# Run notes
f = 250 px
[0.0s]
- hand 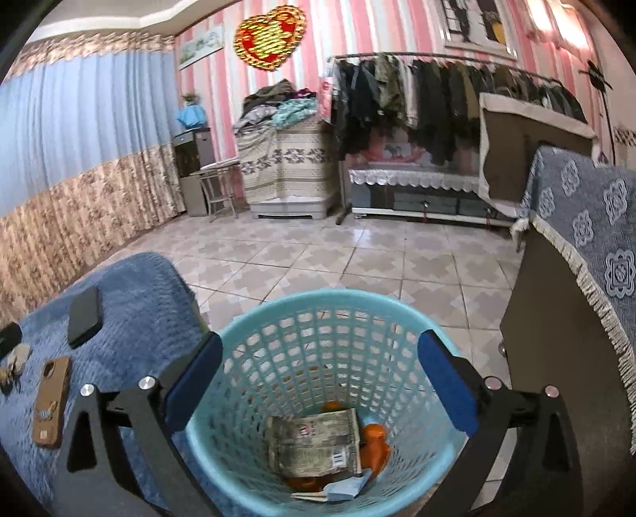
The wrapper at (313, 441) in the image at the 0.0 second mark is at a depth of 26 cm.
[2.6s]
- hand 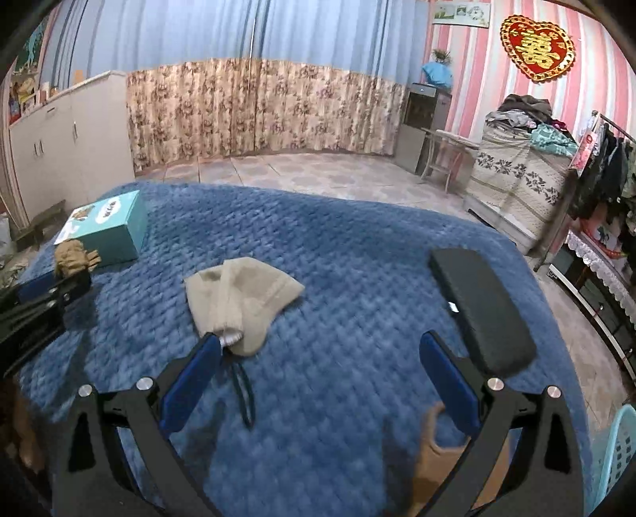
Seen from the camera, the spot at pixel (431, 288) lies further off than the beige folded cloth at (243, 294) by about 6 cm.
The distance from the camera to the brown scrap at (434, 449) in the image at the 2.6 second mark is 10 cm.
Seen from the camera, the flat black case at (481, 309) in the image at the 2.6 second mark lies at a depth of 19 cm.
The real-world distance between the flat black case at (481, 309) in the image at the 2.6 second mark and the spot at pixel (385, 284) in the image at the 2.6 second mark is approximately 10 cm.
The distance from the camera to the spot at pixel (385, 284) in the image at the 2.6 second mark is 22 cm.
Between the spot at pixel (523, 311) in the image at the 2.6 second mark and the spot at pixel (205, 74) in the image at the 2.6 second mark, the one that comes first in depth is the spot at pixel (523, 311) in the image at the 2.6 second mark.
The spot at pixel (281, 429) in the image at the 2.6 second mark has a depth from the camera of 12 cm.
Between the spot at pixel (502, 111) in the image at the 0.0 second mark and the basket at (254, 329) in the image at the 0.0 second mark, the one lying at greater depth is the spot at pixel (502, 111) in the image at the 0.0 second mark.
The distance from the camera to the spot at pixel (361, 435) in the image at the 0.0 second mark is 31 cm.
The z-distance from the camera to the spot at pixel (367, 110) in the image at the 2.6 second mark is 226 cm.
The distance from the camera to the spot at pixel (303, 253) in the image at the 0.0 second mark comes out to 151 cm.
